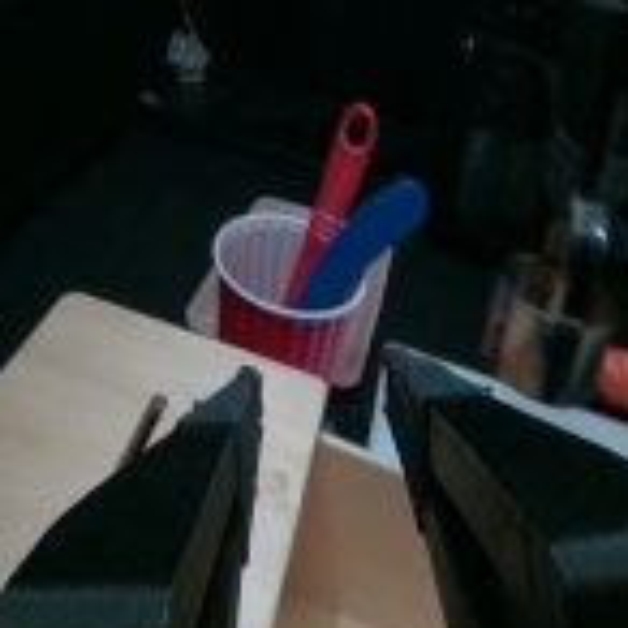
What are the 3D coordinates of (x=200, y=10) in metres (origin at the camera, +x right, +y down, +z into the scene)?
(-0.146, -0.292, 0.853)

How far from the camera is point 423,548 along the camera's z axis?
330 mm

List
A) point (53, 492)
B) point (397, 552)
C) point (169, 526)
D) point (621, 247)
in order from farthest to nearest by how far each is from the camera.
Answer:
point (621, 247) → point (397, 552) → point (53, 492) → point (169, 526)

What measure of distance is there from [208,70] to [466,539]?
813 millimetres

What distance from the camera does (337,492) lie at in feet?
1.09

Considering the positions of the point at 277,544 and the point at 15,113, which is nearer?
the point at 277,544

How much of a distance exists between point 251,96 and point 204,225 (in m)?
0.25

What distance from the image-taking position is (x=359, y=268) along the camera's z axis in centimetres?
41.1

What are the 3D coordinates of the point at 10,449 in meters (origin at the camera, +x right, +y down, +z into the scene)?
(-0.121, 0.040, 0.268)

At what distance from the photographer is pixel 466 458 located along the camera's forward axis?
0.10 meters

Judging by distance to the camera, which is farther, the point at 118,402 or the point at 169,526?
the point at 118,402

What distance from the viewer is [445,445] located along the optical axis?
10.8 centimetres

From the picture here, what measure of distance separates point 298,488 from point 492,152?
16.74 inches

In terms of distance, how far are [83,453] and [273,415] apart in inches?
3.24

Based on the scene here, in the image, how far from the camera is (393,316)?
23.06 inches

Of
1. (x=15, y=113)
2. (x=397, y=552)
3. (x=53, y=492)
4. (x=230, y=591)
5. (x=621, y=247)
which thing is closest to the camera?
(x=230, y=591)

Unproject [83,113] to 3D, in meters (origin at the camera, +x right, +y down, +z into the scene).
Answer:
(-0.229, -0.150, 0.664)

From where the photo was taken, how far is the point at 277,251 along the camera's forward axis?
452 mm

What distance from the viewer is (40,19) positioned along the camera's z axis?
0.57 metres

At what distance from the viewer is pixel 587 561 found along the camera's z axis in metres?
0.07

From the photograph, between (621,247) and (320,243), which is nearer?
(320,243)

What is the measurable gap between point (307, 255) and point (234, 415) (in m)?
0.31
